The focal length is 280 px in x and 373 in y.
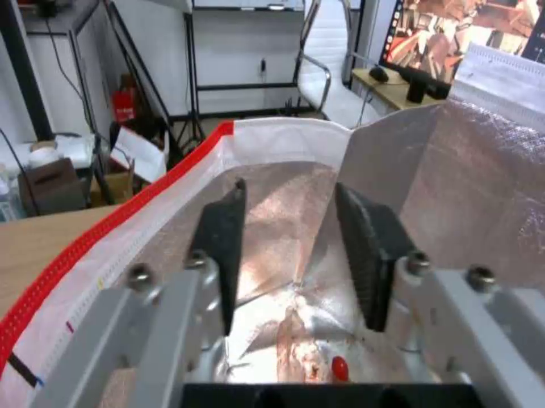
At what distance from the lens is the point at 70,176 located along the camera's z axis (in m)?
0.846

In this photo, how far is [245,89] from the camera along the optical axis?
2838mm

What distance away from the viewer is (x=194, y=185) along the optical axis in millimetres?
172

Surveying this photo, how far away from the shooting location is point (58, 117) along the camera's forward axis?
141.0 centimetres

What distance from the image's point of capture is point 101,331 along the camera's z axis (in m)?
0.064

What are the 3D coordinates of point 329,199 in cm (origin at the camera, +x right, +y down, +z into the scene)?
(5.6, 0.0, 26.9)

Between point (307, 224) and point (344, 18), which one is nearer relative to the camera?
point (307, 224)

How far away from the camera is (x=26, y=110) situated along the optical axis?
3.345ft

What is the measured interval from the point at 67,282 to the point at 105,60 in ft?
7.893

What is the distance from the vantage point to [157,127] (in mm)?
2293

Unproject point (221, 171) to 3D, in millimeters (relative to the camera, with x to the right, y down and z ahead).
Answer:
(-35, -14, 189)

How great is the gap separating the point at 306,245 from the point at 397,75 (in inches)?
56.57

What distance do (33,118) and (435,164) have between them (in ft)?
4.338

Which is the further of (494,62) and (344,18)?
(344,18)

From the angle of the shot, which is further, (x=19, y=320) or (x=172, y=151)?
(x=172, y=151)

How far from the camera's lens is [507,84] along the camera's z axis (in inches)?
9.24

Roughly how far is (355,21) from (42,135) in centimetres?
276.3
